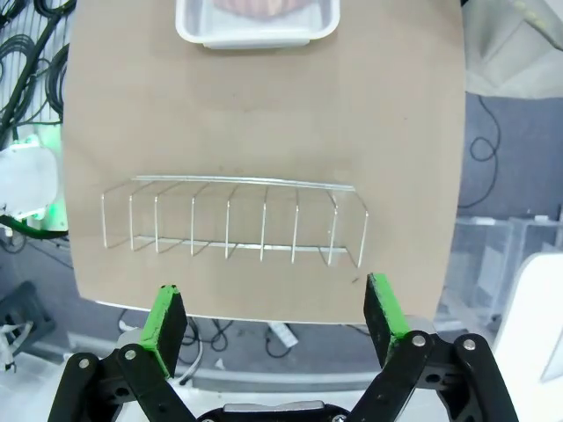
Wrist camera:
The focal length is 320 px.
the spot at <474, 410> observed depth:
0.2 ft.
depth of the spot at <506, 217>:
4.2 ft.
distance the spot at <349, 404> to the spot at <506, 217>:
4.0 ft.
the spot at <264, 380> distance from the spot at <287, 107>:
5.1 ft.
